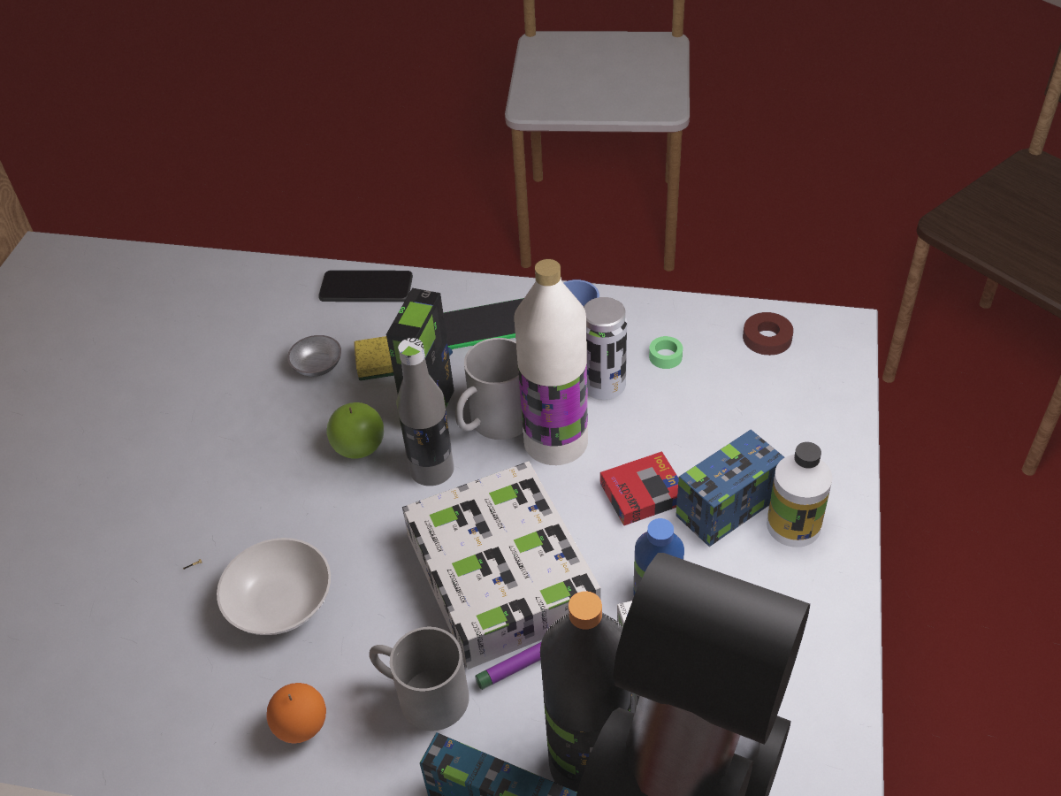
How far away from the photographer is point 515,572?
1358 mm

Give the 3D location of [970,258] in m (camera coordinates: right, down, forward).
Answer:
(0.890, -0.282, 2.328)

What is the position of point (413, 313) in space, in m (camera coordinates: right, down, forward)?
(-0.151, -0.109, 1.485)

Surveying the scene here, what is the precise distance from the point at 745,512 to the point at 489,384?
36.7 cm

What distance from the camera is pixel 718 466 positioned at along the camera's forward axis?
1.43 metres

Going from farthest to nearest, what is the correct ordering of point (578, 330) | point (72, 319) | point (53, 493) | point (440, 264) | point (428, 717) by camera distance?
1. point (440, 264)
2. point (72, 319)
3. point (53, 493)
4. point (578, 330)
5. point (428, 717)

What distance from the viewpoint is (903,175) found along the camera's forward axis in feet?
10.71

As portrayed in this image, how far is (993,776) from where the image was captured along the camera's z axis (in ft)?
6.76

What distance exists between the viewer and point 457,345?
1.70 meters

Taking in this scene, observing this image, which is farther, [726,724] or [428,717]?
[428,717]

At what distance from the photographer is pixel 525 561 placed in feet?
4.49

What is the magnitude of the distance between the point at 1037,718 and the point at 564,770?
4.322 ft

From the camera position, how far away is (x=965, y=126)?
3408 millimetres

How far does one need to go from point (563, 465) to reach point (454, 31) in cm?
274.9

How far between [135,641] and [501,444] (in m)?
0.53

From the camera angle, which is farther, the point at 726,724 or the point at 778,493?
the point at 778,493

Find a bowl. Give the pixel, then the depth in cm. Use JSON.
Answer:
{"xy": [273, 586], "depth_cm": 143.0}

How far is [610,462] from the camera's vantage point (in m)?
1.55
